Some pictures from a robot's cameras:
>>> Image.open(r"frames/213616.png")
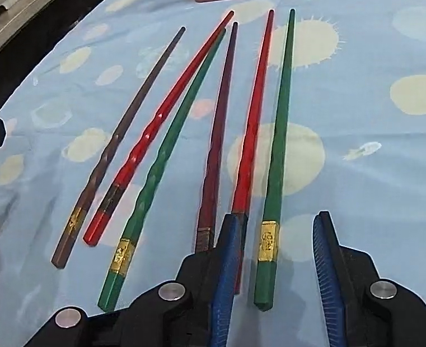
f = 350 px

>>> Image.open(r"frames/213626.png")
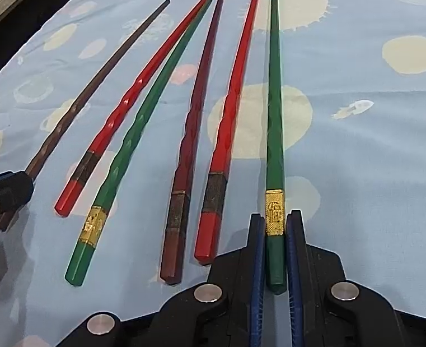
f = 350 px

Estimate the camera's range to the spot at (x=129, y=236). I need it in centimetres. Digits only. 15.3
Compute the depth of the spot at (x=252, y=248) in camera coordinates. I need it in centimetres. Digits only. 9.8
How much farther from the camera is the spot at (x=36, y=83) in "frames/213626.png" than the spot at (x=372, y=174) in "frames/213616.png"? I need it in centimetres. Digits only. 13.6
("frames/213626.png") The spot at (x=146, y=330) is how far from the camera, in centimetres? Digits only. 7.5
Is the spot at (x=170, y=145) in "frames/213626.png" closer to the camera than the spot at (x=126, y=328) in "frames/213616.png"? No.
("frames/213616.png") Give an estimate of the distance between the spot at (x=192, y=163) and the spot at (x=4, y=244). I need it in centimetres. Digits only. 15.7
